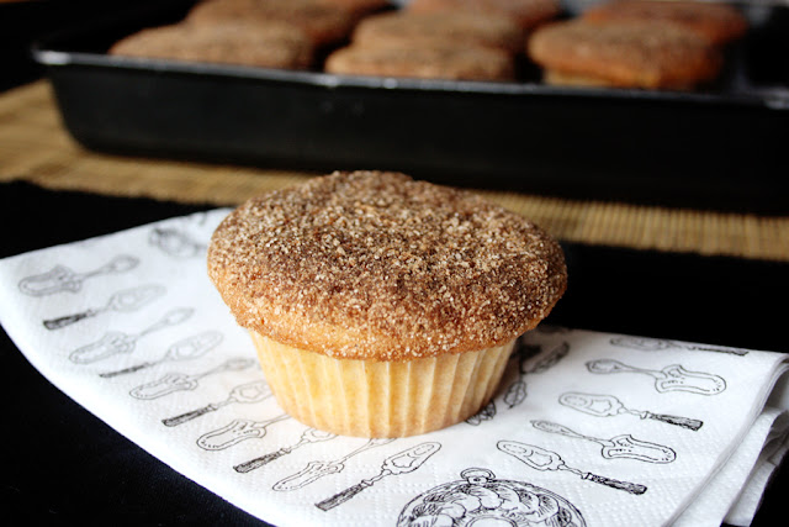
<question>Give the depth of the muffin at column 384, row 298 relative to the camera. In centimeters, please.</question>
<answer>24.6</answer>
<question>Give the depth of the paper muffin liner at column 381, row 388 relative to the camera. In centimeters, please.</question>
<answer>26.0</answer>
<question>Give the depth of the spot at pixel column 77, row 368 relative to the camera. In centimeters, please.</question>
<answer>27.1</answer>
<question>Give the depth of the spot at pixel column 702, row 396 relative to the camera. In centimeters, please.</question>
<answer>26.3</answer>
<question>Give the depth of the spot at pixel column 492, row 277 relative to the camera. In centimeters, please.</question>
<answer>25.3</answer>
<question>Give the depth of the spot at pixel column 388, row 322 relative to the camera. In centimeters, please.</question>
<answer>24.4</answer>
